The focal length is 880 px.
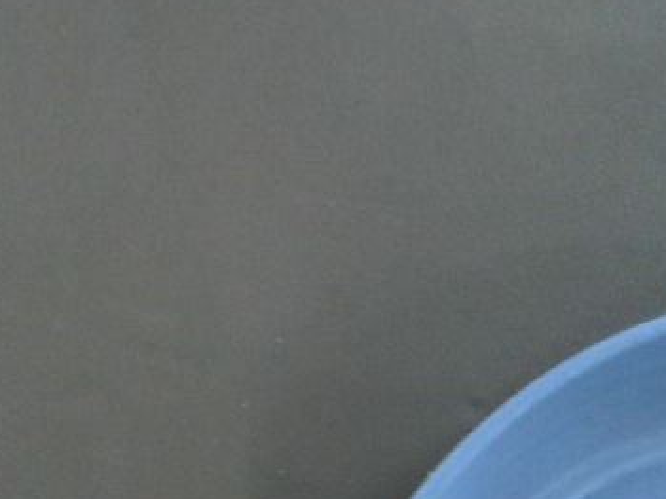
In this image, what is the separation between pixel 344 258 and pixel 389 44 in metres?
0.046

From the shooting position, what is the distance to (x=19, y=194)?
163 millimetres

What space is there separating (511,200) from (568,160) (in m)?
0.016

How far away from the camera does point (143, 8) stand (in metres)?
0.175

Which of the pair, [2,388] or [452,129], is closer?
[2,388]

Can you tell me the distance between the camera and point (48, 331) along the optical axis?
0.523ft

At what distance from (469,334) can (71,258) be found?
0.260 feet

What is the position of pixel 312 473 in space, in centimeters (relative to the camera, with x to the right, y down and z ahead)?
(-0.4, 4.2, 16.6)

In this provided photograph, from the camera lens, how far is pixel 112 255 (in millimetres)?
165

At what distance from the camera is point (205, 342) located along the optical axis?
6.52 inches

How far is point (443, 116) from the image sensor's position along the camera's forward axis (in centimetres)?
18.5

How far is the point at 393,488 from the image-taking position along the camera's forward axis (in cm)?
16.9

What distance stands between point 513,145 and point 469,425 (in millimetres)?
58

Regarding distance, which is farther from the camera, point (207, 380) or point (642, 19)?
point (642, 19)

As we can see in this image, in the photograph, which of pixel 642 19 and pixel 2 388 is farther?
pixel 642 19

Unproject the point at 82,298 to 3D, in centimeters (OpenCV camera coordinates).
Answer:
(-4.7, 0.9, 16.2)

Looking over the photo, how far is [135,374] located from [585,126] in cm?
10.6

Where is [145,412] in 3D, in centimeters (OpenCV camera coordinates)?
(-3.5, 3.0, 16.1)

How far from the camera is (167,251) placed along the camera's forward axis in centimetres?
16.7

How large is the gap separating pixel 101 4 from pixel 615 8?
0.109 meters

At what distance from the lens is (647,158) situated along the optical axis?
0.194m
